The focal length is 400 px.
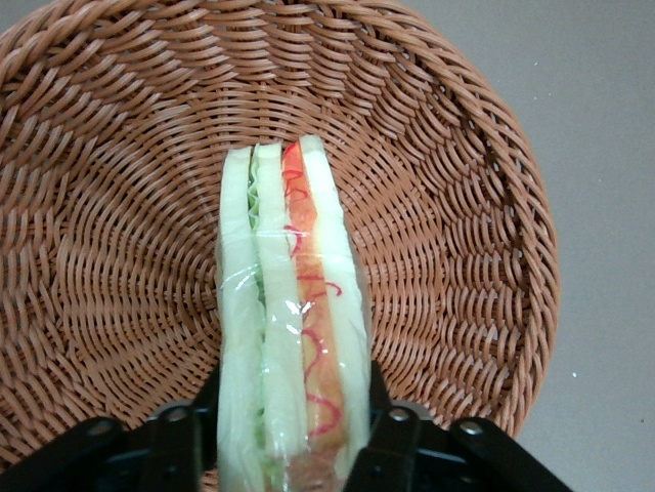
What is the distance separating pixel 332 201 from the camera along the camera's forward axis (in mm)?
159

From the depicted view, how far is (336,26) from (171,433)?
0.168m

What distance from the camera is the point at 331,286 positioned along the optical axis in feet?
0.456

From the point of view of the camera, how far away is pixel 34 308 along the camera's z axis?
206mm

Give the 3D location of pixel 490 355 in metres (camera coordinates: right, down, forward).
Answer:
(0.084, 0.054, 0.206)

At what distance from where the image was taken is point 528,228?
180mm

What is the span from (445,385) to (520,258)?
0.274 feet

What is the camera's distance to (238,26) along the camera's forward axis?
176 millimetres

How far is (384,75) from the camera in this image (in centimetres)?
18.7

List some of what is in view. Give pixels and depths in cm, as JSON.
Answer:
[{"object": "sandwich", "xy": [291, 338], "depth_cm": 12.8}, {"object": "basket", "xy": [114, 205], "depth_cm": 20.9}]

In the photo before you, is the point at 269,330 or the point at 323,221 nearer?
the point at 269,330

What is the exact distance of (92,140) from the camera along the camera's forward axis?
0.662 feet

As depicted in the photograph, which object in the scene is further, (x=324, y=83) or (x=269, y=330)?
(x=324, y=83)

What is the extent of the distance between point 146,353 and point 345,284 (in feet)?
0.464

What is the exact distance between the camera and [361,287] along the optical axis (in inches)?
5.70

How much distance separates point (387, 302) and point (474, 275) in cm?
4.9

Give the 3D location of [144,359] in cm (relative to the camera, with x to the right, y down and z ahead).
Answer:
(-10.4, 6.0, 22.1)
